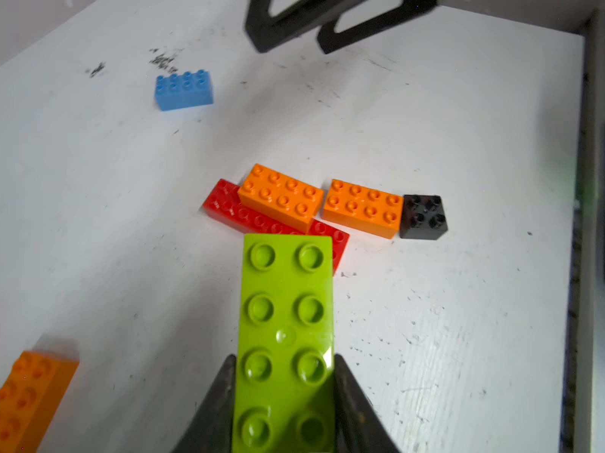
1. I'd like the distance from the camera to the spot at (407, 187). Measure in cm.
25.6
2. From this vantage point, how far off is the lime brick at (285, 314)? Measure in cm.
8.5
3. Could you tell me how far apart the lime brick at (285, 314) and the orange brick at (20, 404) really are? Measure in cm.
20.9
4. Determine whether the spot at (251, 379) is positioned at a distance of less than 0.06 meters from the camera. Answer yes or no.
No
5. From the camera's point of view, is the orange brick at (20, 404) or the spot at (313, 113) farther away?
spot at (313, 113)
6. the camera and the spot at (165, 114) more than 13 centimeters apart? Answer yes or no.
Yes
